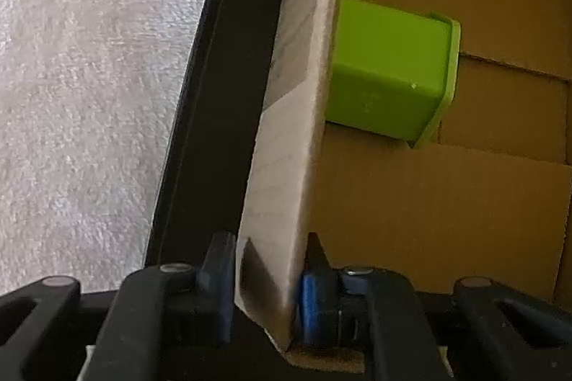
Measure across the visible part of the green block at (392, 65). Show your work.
Physical size ≈ 4.8 cm
Edge pixels: (377, 135), (404, 11)
Size in pixels = √((404 - 377)² + (135 - 11)²) = 127 px
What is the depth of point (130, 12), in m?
0.223
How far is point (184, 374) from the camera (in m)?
0.195
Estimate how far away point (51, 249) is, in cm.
19.8
